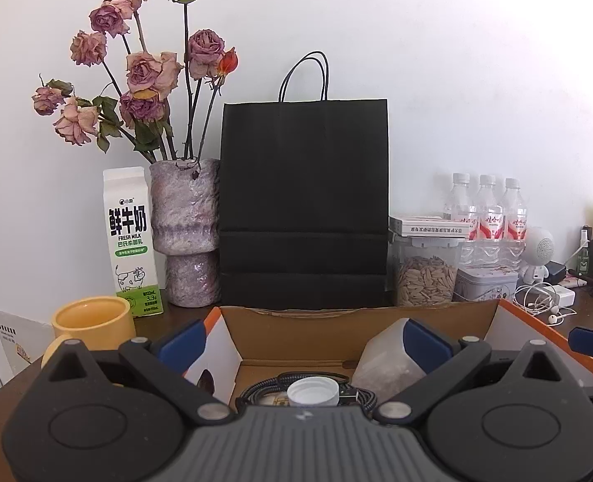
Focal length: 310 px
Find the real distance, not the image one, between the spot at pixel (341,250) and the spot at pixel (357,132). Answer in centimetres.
Roughly 17.4 centimeters
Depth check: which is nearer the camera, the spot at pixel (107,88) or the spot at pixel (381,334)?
The spot at pixel (381,334)
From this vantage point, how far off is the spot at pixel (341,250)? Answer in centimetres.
Roughly 45.2 centimeters
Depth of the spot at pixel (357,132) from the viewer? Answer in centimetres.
Roughly 42.4 centimeters
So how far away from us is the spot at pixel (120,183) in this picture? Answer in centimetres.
Roughly 40.8 centimeters
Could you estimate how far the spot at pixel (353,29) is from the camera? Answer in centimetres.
Roughly 49.6 centimeters
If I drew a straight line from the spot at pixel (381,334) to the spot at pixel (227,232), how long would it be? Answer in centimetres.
Roughly 27.8 centimeters
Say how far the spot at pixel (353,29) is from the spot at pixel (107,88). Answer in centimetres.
Roughly 53.8 centimeters
